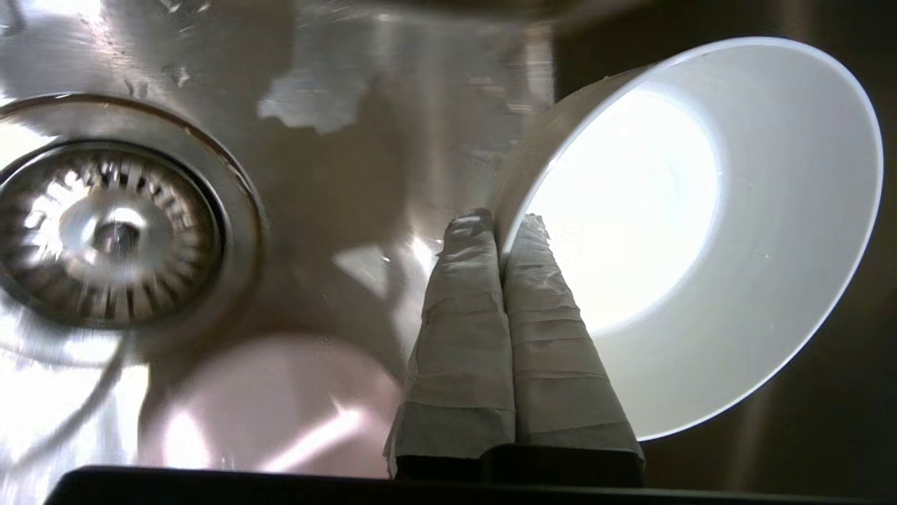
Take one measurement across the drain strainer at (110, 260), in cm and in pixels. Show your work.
Physical size ≈ 8.3 cm
Edges: (110, 143), (110, 324)
Size in pixels = 324 - 143 = 181 px
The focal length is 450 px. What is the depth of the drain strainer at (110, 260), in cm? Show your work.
Distance = focal length × physical size / size in pixels = 450 × 8.3 / 181 = 20.6 cm
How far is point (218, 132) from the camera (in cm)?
22.2
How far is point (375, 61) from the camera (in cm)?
25.6
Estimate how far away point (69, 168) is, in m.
0.20
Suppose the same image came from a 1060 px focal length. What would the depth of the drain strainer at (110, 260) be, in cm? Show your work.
Distance = focal length × physical size / size in pixels = 1060 × 8.3 / 181 = 48.6 cm
